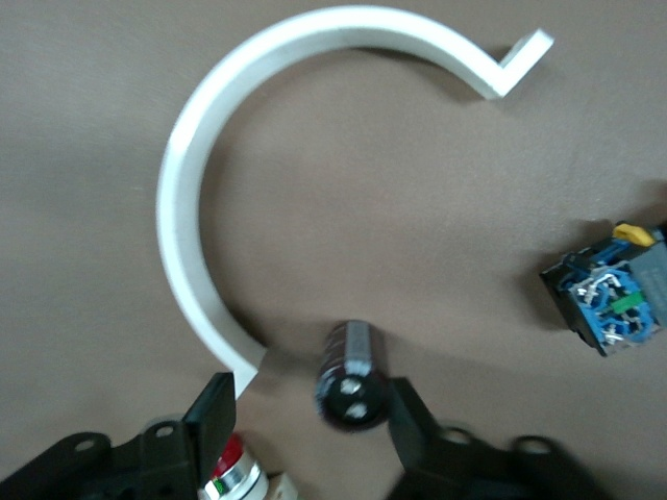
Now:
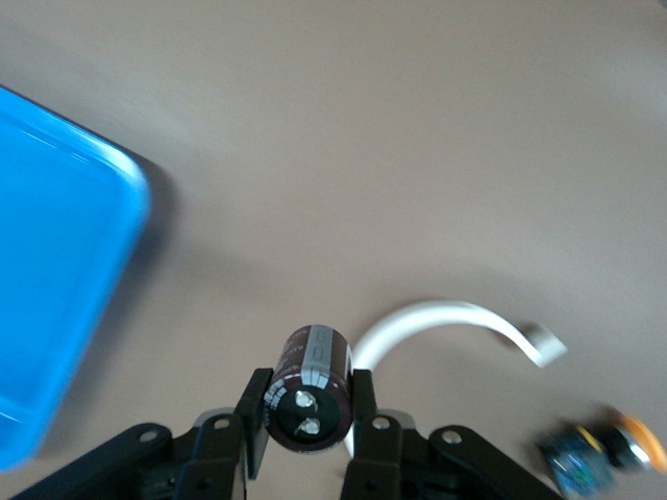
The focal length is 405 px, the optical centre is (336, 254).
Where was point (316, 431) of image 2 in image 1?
moved
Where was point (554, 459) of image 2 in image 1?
[576, 286]
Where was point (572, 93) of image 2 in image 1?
out of view
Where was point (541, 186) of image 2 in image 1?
out of view
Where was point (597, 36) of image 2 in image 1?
out of view
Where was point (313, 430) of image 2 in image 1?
moved
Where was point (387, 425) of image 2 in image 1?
on the gripper
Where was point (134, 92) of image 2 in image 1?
out of view
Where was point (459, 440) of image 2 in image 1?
on the gripper
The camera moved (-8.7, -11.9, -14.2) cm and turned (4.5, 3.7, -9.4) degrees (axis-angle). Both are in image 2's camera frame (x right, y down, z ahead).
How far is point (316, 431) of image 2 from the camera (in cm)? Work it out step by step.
In image 1: it moved, so can't triangulate
Depth by eye: about 13.3 cm
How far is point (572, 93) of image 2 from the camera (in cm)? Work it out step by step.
In image 1: out of view, so can't triangulate
Depth by eye: about 30.1 cm
